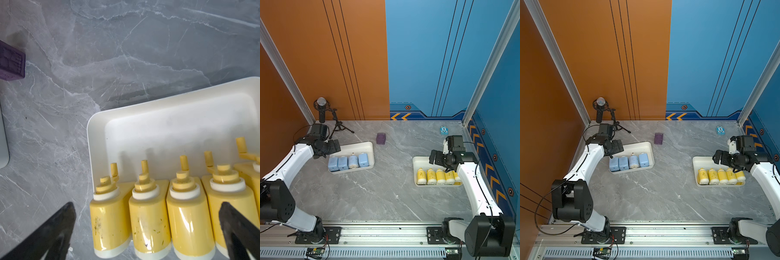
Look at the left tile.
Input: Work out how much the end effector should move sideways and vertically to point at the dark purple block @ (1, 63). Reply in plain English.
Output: Needs 0.303 m left and 0.063 m up to point at the dark purple block @ (1, 63).
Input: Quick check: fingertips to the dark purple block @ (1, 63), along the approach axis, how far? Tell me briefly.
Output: About 0.258 m, forward only.
